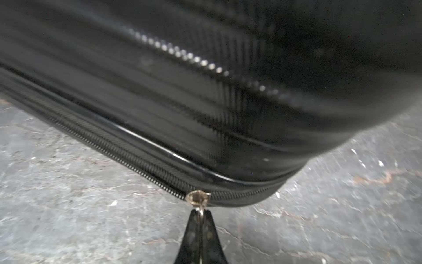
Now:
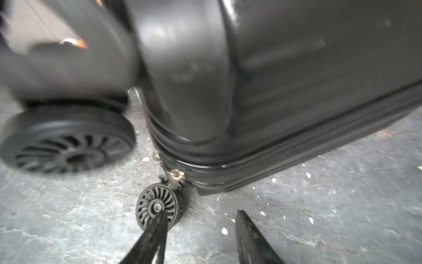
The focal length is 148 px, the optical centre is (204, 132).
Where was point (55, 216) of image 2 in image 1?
out of view
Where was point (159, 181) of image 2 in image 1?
hidden
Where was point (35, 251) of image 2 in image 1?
out of view
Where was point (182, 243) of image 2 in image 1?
[151, 227]
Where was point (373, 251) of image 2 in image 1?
[321, 216]
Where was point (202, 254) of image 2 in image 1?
[174, 237]
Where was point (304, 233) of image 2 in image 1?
[271, 206]
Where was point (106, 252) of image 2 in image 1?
[43, 249]
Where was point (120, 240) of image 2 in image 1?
[66, 232]
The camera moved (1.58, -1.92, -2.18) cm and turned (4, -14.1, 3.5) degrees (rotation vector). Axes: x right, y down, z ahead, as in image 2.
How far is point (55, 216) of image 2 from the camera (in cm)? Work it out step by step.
In image 1: out of view, so can't triangulate
Depth ≈ 22.0 cm
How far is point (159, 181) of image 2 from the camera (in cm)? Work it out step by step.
In image 1: hidden, so can't triangulate
Depth ≈ 23.3 cm
